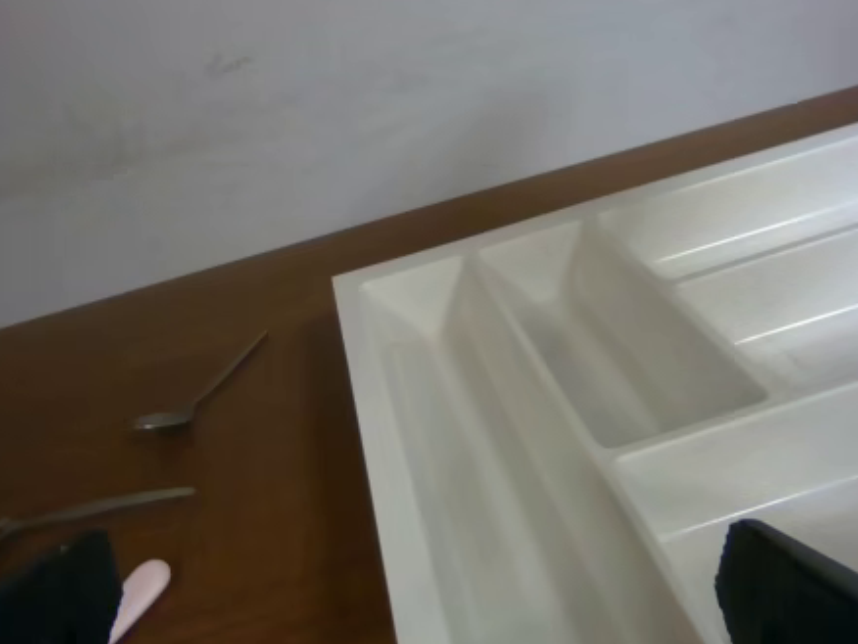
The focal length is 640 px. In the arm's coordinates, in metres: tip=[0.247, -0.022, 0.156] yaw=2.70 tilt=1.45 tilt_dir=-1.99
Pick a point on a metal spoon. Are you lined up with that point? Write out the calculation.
Metal spoon: pixel (167, 419)
Where the gripper would land, going straight down: below the image
Offset right in the image: about -0.208 m
Offset up in the image: about 0.258 m
Image right, in the arm's axes = (cos(yaw), sin(yaw)) = (cos(2.70), sin(2.70)) = (-0.904, 0.427)
Image up, in the arm's axes = (-sin(yaw), cos(yaw)) = (-0.427, -0.904)
Move = offset right * image right + offset up * image up = -0.208 * (-0.904, 0.427) + 0.258 * (-0.427, -0.904) = (0.078, -0.322) m
New position = tip + move = (0.247, -0.022) + (0.078, -0.322) = (0.325, -0.344) m
Distance to move = sqrt(0.078^2 + (-0.322)^2) = 0.331 m
Lined up (within 0.02 m)? 0.331 >= 0.02, so no
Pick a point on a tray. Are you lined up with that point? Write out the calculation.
Tray: pixel (598, 347)
Where the gripper would land, going straight down: below the image
Offset right in the image: about 0.076 m
Offset up in the image: about 0.261 m
Image right, in the arm's axes = (cos(yaw), sin(yaw)) = (cos(2.70), sin(2.70)) = (-0.904, 0.427)
Image up, in the arm's axes = (-sin(yaw), cos(yaw)) = (-0.427, -0.904)
Move = offset right * image right + offset up * image up = 0.076 * (-0.904, 0.427) + 0.261 * (-0.427, -0.904) = (-0.180, -0.203) m
New position = tip + move = (0.247, -0.022) + (-0.180, -0.203) = (0.067, -0.225) m
Distance to move = sqrt((-0.180)^2 + (-0.203)^2) = 0.271 m
Lined up (within 0.02 m)? 0.271 >= 0.02, so no
